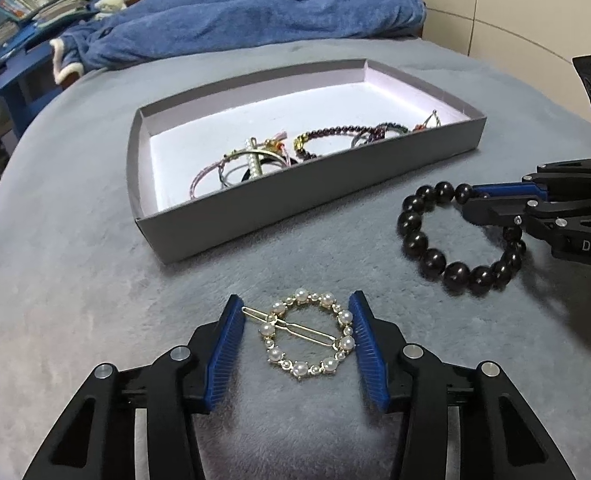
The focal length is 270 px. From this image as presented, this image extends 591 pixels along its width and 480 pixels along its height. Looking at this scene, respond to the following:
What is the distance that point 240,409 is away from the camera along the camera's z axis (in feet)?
0.299

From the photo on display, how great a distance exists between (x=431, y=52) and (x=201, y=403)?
3.016 feet

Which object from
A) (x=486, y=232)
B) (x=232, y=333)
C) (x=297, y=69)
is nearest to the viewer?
(x=232, y=333)

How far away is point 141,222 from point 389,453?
0.468ft

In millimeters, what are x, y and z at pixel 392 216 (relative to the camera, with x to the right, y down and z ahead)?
(58, -14, 157)

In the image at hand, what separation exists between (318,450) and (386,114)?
0.284 m

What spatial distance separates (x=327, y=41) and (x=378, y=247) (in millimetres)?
763

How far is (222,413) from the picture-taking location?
9.0 cm

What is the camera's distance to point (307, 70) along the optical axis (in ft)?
0.912

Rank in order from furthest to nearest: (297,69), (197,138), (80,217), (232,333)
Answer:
(297,69) → (197,138) → (80,217) → (232,333)

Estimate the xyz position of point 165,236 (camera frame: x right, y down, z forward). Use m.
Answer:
(-0.063, -0.002, 0.122)

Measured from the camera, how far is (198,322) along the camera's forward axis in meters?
0.117

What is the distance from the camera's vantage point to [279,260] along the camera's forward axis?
13.9 cm

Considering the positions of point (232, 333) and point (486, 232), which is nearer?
point (232, 333)

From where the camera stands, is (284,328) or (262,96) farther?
(262,96)

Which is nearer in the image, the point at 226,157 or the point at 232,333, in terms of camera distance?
the point at 232,333

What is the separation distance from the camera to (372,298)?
123mm

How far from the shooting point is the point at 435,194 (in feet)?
0.520

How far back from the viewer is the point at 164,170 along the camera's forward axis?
0.197 m

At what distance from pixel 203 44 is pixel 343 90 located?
679mm

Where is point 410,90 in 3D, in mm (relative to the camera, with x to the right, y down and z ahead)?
(135, -175, 264)

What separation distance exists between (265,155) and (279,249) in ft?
0.274

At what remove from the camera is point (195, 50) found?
67.2 cm
